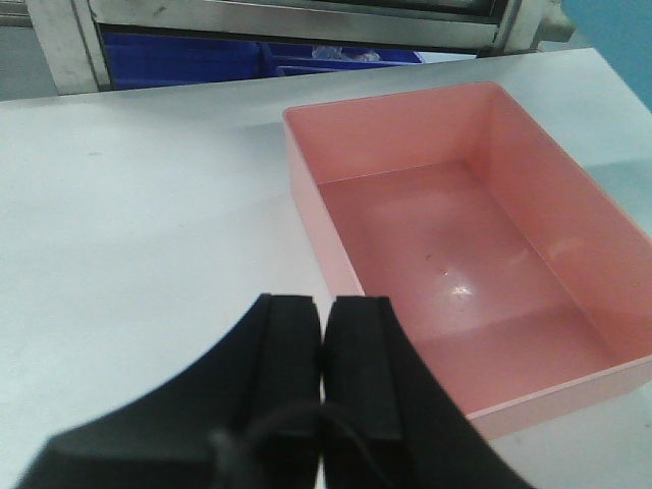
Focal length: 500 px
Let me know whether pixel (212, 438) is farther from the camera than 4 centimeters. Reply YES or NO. YES
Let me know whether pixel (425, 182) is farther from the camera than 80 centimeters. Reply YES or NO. NO
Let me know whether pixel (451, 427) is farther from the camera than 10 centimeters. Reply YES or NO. NO
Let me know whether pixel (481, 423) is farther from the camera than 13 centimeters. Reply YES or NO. YES
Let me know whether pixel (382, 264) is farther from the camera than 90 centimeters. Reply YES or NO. NO
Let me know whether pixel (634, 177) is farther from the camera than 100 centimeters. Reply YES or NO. NO
